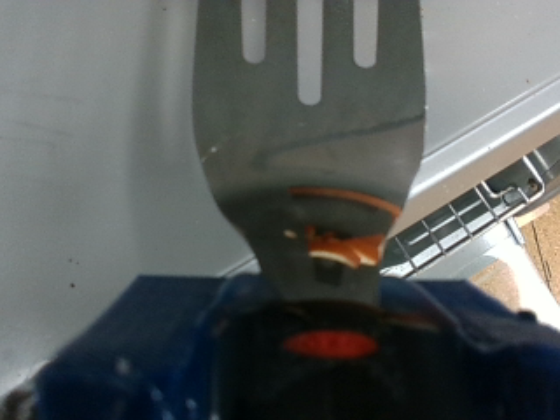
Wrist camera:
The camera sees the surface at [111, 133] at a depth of 6.5 in.
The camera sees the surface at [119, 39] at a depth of 6.8 in.
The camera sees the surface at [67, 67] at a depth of 6.6 in.
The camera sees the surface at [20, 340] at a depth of 5.9 in.
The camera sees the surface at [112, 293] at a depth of 6.1 in.
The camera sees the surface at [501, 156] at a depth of 7.4 in.
